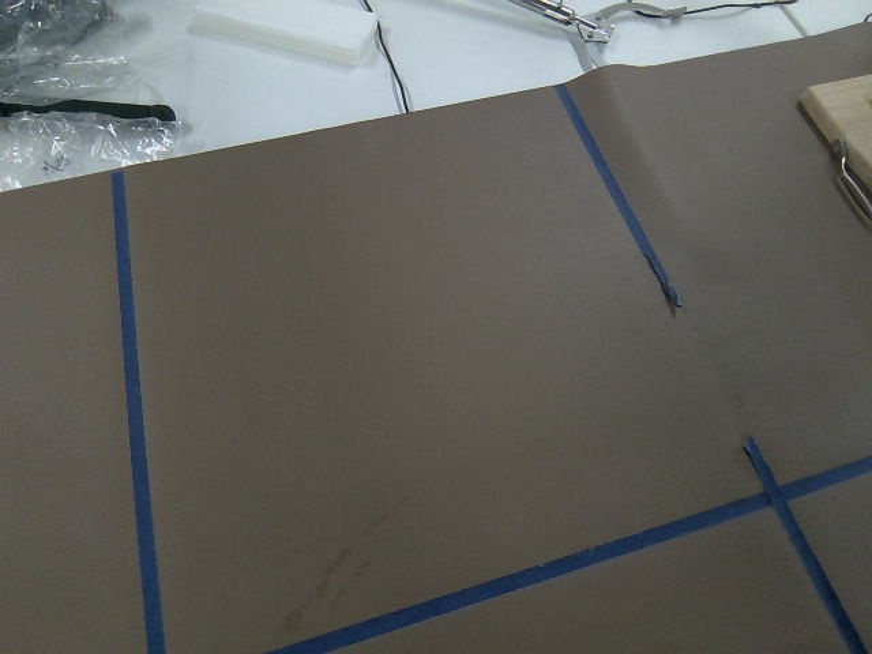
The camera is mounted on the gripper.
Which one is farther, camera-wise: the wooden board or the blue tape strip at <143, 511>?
The wooden board

